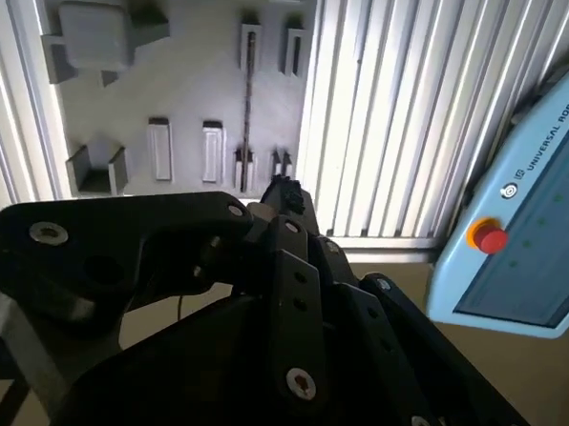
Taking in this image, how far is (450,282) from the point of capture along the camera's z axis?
41.9cm

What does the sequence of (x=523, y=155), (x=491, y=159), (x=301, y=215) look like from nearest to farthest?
(x=301, y=215), (x=523, y=155), (x=491, y=159)

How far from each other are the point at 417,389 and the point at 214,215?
0.207ft

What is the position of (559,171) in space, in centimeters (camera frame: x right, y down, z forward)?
(27.1, -4.1, 37.5)

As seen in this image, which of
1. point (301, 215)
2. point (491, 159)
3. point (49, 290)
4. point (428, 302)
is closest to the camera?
point (49, 290)

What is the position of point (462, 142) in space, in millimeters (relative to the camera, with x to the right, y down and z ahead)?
(179, -71, 383)

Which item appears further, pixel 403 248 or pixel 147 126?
pixel 403 248

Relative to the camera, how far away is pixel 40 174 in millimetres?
348

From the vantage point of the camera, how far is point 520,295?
0.450 metres

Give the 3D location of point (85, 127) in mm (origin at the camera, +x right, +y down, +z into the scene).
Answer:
(-174, -75, 326)

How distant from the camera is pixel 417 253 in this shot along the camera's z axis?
44.8 cm

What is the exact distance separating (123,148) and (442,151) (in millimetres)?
309

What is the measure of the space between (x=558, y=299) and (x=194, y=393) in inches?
21.10

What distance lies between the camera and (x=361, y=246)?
43.3cm

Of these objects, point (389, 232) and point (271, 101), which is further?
point (389, 232)

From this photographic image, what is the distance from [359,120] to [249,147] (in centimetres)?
10.7

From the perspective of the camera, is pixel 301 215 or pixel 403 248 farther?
pixel 403 248

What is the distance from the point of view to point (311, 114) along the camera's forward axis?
1.156 feet

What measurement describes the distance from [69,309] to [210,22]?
291 mm

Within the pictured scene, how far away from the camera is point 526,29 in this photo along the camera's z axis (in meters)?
0.337

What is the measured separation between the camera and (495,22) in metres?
0.332

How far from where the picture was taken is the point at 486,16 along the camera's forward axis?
32.9cm

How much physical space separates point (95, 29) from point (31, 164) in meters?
0.226
